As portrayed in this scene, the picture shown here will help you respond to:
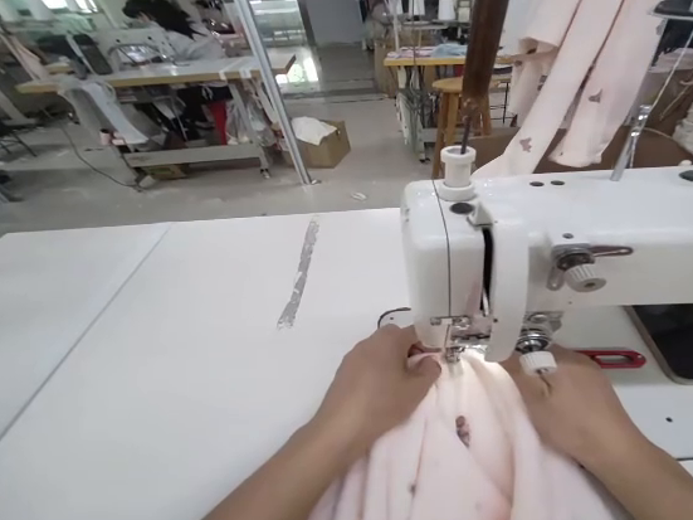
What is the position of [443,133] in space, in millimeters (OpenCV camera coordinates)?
(476, -810, 1790)

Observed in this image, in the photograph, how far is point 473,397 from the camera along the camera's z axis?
300 mm

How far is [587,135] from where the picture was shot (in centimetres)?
73.2

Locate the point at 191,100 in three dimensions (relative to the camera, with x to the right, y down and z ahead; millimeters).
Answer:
(-1085, -1543, 2993)

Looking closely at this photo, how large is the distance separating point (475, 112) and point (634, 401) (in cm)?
31.2

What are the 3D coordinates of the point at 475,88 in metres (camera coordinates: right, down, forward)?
(0.050, -0.088, 0.140)

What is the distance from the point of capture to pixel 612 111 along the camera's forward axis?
0.70 m

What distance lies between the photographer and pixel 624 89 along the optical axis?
26.31 inches

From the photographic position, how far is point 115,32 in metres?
1.95

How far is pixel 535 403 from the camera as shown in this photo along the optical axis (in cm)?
24.4

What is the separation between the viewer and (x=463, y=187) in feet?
0.59

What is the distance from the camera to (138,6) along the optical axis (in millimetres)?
2106

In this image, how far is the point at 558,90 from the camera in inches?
27.49
